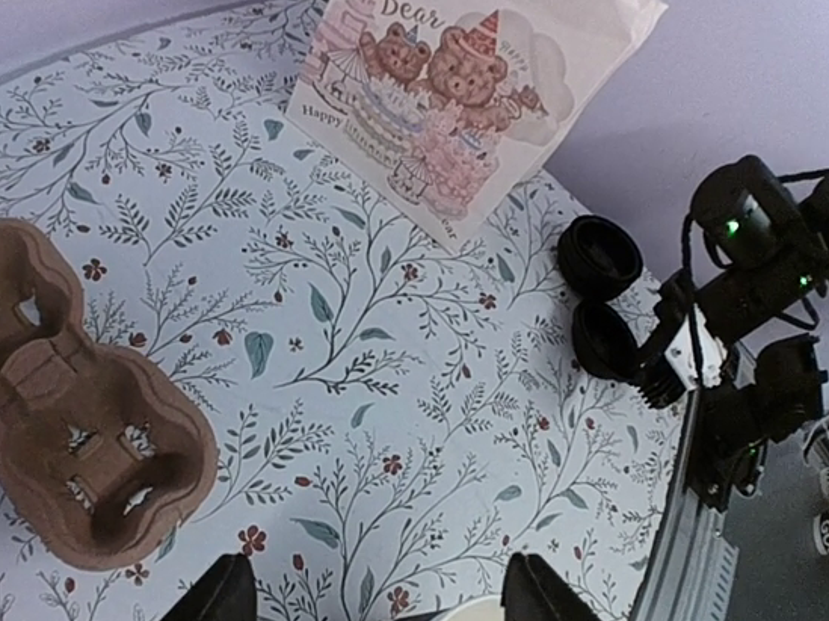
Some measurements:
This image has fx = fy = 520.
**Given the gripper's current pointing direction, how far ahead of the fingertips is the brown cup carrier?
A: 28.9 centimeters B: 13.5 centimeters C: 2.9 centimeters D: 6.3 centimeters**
B

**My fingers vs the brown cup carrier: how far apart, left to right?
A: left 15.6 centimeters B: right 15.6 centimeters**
A

